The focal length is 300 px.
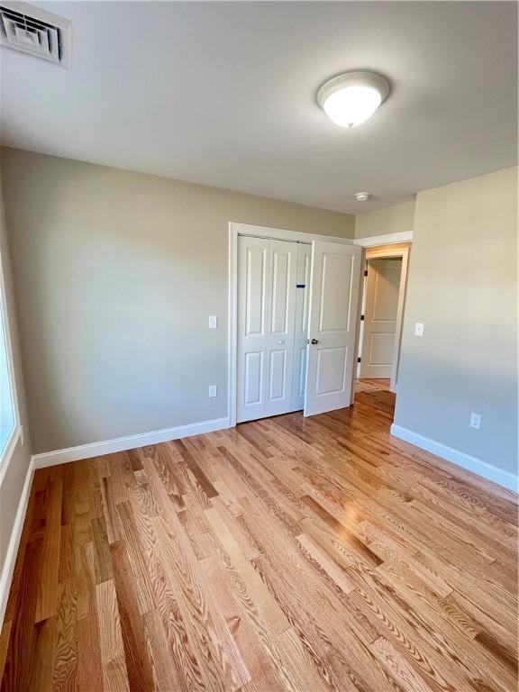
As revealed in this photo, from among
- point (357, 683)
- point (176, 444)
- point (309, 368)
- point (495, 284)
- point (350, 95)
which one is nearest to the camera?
point (357, 683)

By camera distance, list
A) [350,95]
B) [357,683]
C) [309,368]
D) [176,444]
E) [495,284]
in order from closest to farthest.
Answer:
[357,683]
[350,95]
[495,284]
[176,444]
[309,368]

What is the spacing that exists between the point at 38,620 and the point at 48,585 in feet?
0.58

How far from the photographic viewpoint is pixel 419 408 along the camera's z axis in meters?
2.96

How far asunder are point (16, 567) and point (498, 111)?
3433 mm

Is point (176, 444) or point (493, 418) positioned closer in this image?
point (493, 418)

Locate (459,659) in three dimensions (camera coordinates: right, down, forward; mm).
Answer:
(811, 1272, 1222)

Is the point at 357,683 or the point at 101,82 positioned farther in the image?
the point at 101,82

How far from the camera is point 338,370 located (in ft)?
12.5

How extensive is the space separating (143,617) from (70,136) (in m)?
2.71

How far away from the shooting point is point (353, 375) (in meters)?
3.98

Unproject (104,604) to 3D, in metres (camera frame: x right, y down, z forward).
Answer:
(-0.72, 1.20, 1.40)

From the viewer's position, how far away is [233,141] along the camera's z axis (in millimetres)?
1934

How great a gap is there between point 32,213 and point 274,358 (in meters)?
2.50

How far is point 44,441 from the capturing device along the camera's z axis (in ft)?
8.02

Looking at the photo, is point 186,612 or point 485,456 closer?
point 186,612

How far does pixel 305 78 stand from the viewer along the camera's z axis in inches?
53.2

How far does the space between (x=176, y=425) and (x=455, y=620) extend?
2.42 meters

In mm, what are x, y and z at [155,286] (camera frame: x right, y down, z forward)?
(-930, -536, 2688)

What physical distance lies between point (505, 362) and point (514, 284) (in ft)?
1.98

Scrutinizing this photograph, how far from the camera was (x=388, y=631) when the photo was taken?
132 cm

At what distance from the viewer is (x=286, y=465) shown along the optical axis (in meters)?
2.59

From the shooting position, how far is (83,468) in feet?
8.09
